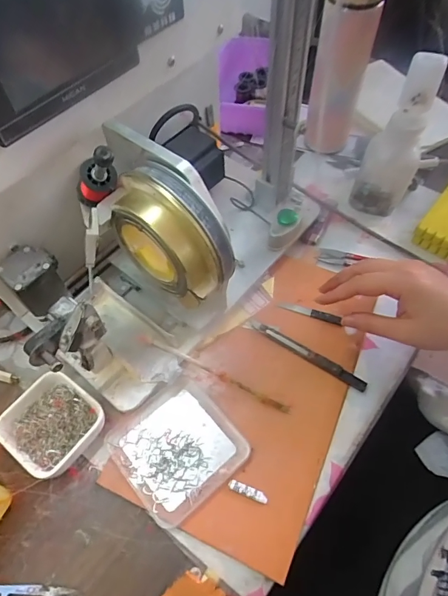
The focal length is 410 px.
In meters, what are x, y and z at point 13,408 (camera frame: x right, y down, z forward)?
(-0.206, 0.108, 0.400)

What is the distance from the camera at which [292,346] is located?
0.452 m

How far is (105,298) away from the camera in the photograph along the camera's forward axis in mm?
465

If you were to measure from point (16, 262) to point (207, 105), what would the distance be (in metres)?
0.292

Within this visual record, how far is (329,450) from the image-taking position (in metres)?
0.397

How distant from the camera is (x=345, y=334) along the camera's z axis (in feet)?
1.503

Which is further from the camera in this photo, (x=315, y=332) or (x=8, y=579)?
(x=315, y=332)

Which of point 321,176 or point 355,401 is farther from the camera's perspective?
point 321,176

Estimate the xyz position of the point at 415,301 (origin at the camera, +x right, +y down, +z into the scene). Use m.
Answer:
(0.169, 0.003, 0.365)

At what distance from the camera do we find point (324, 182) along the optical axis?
58.9 cm

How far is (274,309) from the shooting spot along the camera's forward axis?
0.480 metres

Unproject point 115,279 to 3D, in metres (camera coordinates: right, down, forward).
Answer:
(-0.126, -0.021, 0.479)

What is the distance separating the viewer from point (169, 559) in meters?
0.353

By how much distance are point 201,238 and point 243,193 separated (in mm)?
259

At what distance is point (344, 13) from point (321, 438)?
1.528ft

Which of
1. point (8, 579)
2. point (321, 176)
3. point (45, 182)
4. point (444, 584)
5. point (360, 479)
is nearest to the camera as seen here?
point (444, 584)

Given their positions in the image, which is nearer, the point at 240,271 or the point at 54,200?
the point at 54,200

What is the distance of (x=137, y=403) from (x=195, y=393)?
0.060 m

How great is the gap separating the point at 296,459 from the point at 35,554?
247mm

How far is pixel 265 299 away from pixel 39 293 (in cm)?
24.4

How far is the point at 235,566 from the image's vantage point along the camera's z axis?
13.72 inches

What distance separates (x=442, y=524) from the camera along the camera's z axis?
1.223 ft

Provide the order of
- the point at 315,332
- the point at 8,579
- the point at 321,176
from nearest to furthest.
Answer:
1. the point at 8,579
2. the point at 315,332
3. the point at 321,176
